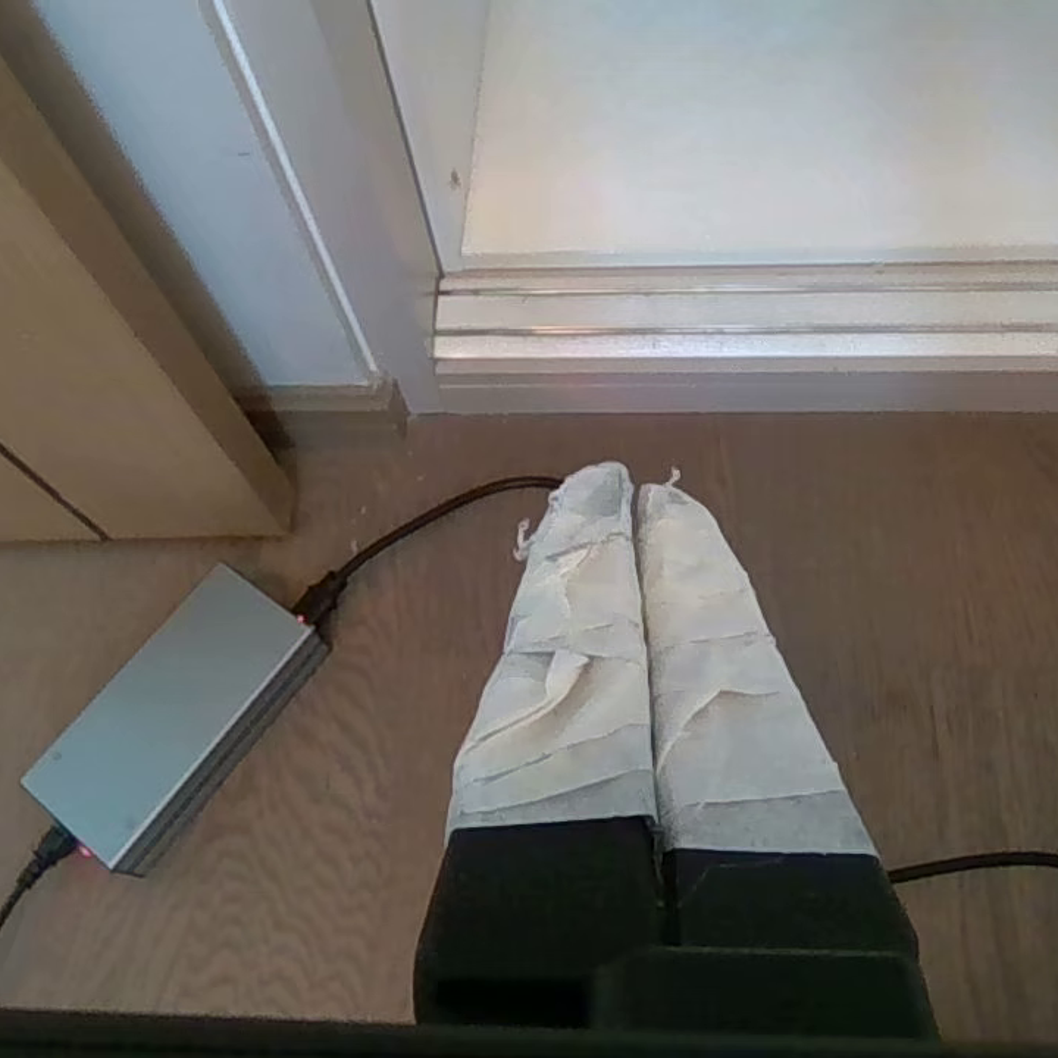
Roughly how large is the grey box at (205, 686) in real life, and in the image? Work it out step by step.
Physical size ≈ 20.4 cm
Opposite edges: (75, 834), (277, 605)
Apparent size = sqrt((277 - 75)^2 + (834 - 605)^2) = 305 px
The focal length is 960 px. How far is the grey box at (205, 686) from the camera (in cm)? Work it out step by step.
Distance from the camera = focal length * physical size / apparent size = 960 * 20.4 / 305 = 64.2 cm
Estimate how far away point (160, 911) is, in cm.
67.1
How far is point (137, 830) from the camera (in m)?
0.641
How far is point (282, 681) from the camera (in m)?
0.701
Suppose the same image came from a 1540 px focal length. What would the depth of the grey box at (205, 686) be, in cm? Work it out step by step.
Distance from the camera = focal length * physical size / apparent size = 1540 * 20.4 / 305 = 103.0 cm
